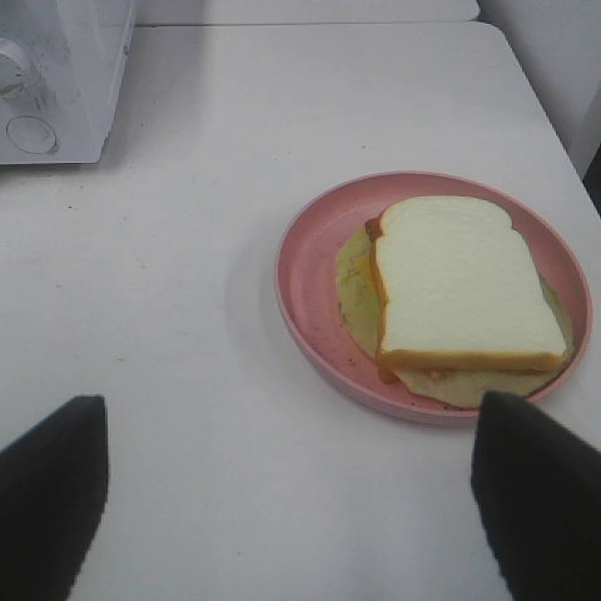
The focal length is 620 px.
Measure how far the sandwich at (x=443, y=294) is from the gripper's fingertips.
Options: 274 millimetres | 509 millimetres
274 millimetres

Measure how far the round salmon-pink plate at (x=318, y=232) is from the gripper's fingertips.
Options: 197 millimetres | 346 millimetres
346 millimetres

